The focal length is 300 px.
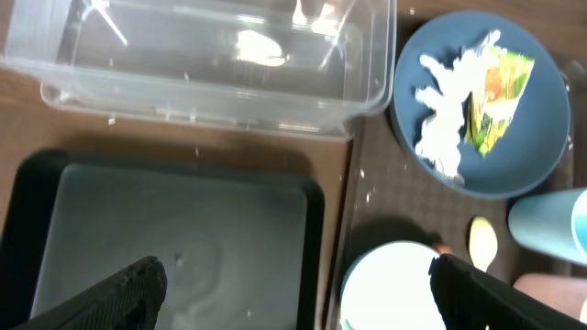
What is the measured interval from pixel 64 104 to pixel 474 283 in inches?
14.79

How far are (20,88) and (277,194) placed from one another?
0.29m

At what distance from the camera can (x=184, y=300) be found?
0.29 meters

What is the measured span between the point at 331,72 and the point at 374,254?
202mm

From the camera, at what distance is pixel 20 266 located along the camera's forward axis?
258mm

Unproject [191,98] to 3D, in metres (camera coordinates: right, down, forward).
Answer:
(-0.095, -0.061, 0.270)

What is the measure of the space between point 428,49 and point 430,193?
168 millimetres

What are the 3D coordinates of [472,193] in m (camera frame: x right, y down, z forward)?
(0.177, 0.028, 0.297)

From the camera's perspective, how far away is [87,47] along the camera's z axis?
1.024 feet

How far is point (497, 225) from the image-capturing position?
1.126 feet

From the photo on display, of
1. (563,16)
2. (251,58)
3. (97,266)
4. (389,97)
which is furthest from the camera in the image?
(563,16)

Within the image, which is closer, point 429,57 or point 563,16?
point 429,57

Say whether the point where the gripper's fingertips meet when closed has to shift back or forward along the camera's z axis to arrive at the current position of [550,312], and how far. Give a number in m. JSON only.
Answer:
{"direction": "back", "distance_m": 0.034}

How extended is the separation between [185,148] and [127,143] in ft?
0.19

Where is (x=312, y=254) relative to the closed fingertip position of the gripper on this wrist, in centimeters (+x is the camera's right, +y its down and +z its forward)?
(1.8, 5.7, 21.0)

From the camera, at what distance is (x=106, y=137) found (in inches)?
12.05

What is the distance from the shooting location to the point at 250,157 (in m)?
0.32

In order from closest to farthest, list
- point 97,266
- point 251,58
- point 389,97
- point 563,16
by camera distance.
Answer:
point 389,97
point 97,266
point 251,58
point 563,16

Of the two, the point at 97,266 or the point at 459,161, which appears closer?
the point at 97,266

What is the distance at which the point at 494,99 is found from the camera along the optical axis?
0.35 meters

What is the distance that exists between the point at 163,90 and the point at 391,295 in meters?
0.29

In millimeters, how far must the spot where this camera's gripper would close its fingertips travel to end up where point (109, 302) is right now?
50

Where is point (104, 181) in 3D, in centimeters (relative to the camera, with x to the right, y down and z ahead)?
(-19.2, 1.6, 29.6)

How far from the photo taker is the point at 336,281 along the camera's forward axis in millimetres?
309

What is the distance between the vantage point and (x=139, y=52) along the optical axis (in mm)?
319

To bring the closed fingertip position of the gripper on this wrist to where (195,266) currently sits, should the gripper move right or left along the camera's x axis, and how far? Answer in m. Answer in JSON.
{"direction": "left", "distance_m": 0.099}

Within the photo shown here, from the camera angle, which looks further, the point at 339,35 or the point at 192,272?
the point at 339,35
